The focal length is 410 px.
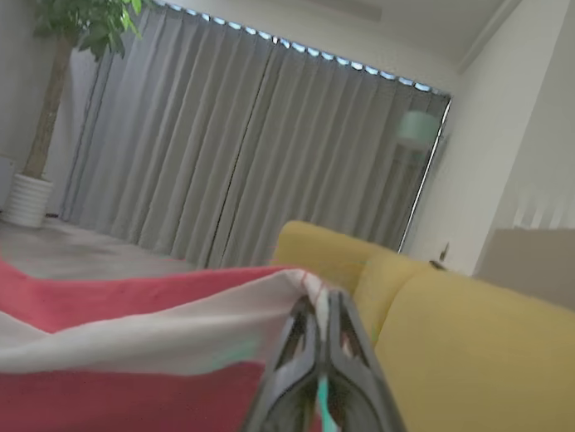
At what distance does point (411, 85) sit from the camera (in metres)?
3.591

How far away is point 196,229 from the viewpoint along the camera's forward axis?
12.124ft

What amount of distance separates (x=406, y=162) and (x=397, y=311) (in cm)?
250.6

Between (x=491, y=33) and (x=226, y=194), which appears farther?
(x=226, y=194)

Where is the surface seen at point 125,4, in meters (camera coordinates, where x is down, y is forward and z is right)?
(-1.473, 3.166, -1.132)

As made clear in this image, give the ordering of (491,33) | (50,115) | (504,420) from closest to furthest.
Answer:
(504,420), (491,33), (50,115)

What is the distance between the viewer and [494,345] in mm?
572

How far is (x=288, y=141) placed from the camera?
3660 mm

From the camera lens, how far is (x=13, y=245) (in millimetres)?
2515

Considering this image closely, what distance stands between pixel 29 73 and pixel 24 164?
2.088ft

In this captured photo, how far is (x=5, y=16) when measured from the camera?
9.270ft

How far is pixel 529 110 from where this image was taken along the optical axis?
5.275 ft

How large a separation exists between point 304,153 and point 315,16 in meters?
1.111

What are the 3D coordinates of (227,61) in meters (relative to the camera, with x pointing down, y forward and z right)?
(-1.294, 3.733, -0.499)

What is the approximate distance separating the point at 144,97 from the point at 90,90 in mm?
468

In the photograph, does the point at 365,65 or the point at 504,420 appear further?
the point at 365,65

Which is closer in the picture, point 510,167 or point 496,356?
point 496,356

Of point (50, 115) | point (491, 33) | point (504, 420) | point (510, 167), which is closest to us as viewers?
point (504, 420)

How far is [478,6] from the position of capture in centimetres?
274.6

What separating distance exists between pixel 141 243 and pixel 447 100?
115.55 inches

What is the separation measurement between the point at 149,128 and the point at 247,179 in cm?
95.2

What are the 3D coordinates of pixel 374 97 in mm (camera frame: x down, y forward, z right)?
(-999, 3610, 747)

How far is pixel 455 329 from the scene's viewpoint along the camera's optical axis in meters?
0.733
